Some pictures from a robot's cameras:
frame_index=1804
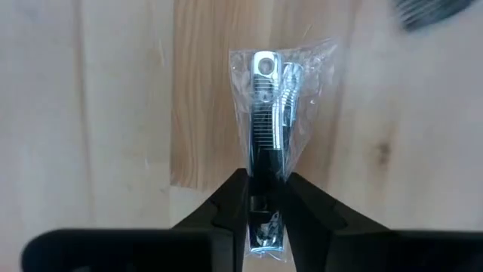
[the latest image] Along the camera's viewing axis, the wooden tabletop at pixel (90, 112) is 12.2 centimeters out.
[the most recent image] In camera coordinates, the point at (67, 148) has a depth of 12.7 centimeters.
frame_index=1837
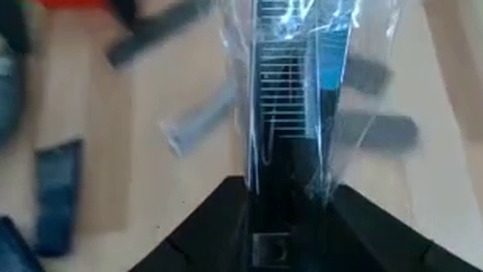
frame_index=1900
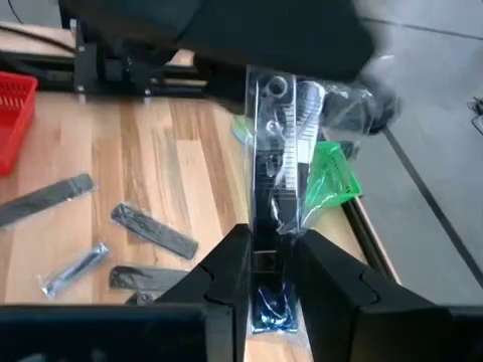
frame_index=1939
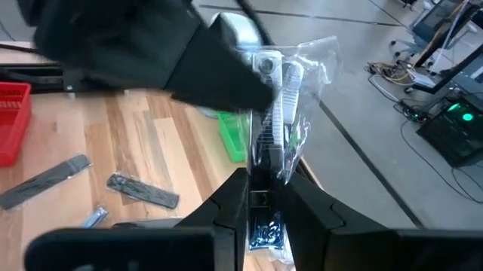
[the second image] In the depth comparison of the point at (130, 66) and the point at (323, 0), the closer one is the point at (323, 0).
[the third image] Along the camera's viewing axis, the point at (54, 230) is 41.3 centimeters out.
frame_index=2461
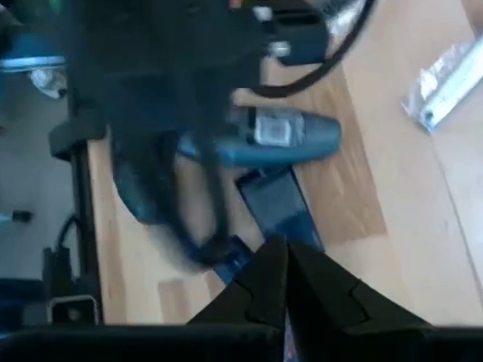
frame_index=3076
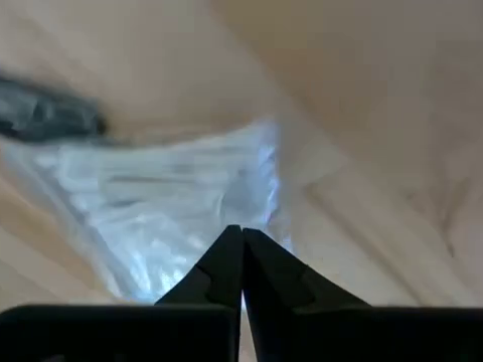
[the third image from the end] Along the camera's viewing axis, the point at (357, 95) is 270.5 centimeters out.
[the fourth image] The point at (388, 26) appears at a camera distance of 454.0 centimeters.
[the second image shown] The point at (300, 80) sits 9.3 centimeters from the camera.
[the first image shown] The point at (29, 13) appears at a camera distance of 11.4 centimeters.
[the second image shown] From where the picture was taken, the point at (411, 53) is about 41.6 centimeters away.
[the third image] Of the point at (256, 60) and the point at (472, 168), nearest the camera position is the point at (256, 60).
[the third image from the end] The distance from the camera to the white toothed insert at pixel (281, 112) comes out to 9.3 centimeters.
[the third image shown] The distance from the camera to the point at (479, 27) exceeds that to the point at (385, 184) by 217.8 centimeters.
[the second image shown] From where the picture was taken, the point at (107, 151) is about 44.1 centimeters away.
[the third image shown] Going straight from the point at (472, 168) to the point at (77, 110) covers 272.6 centimeters.
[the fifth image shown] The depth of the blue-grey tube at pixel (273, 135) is 25.3 centimeters.
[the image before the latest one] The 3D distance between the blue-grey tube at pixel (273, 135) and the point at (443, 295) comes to 14.7 centimeters.
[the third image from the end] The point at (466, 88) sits 235.0 centimeters from the camera.
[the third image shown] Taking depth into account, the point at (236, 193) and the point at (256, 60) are 46.1 centimeters apart.
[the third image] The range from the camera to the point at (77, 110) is 53.7 centimeters.
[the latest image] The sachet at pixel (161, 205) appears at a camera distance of 13.4 centimeters.
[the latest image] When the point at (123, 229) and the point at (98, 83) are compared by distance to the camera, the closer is the point at (98, 83).
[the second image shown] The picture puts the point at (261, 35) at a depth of 9.2 centimeters.
